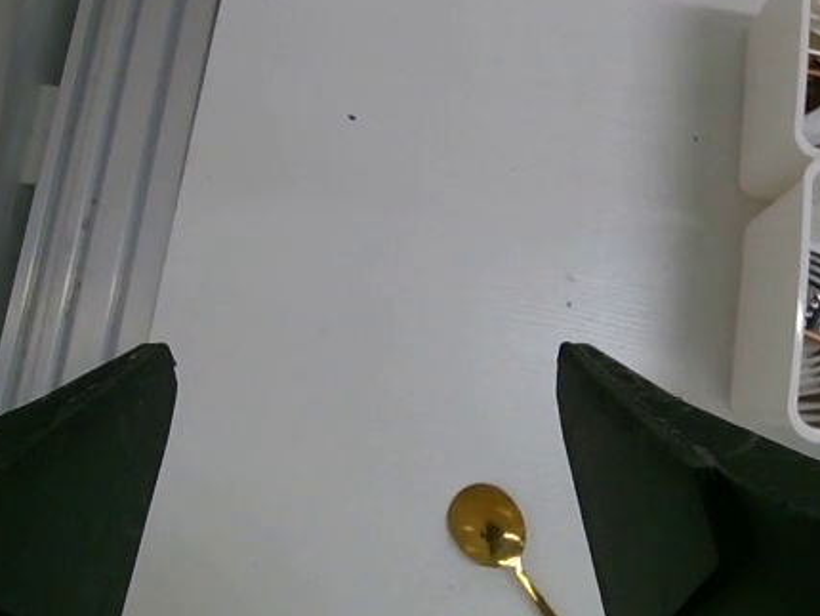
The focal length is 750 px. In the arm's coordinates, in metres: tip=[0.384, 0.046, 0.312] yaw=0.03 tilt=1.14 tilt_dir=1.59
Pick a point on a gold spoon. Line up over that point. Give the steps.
Gold spoon: at (487, 525)
Where the gripper would land: (371, 431)
Gap right in the image ≈ 0.065 m
Gap up in the image ≈ -0.053 m
Image right, in the arm's axes = (cos(yaw), sin(yaw)) = (cos(0.03), sin(0.03)) = (1.000, 0.030)
Image up, in the arm's axes = (-sin(yaw), cos(yaw)) = (-0.030, 1.000)
Move = gap right × image right + gap up × image up = 0.065 × (1.000, 0.030) + (-0.053) × (-0.030, 1.000) = (0.067, -0.051) m
Target = tip + move = (0.384, 0.046) + (0.067, -0.051) = (0.451, -0.005) m
Distance to move = √(0.067² + (-0.051)²) = 0.084 m
Already lined up (within 0.02 m)? 0.084 ≥ 0.02, so no
